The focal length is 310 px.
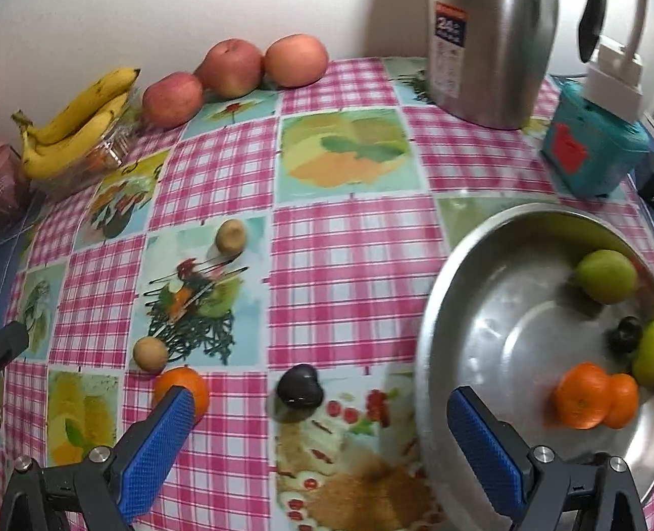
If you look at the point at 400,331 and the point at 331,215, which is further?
the point at 331,215

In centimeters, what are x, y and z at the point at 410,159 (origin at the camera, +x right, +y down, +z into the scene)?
(7.2, -9.3, 25.2)

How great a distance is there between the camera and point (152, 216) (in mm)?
268

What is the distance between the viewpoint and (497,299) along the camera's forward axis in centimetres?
18.7

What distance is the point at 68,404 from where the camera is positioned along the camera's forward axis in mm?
192

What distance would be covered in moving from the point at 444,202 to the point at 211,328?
0.200m

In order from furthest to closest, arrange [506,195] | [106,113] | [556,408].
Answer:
[106,113], [506,195], [556,408]

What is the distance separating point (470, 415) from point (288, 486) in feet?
0.426

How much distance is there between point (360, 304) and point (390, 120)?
192mm

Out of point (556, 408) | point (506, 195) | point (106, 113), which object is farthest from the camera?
point (106, 113)

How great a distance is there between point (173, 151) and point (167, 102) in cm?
6.9

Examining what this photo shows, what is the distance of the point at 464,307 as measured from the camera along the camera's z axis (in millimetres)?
179

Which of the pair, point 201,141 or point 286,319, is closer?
point 286,319

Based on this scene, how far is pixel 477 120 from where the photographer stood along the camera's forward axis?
10.53 inches

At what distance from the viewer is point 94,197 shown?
1.010 feet

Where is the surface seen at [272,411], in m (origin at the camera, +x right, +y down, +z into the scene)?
(-0.034, 0.091, 0.177)

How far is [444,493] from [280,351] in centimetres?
13.2

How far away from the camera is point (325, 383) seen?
18.0 centimetres

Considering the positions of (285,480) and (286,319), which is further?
(286,319)

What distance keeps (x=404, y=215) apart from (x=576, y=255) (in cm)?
14.5

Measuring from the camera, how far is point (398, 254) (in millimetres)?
214

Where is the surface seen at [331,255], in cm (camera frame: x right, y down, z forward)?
(0.3, -0.7, 22.0)

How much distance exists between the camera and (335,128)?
0.923ft
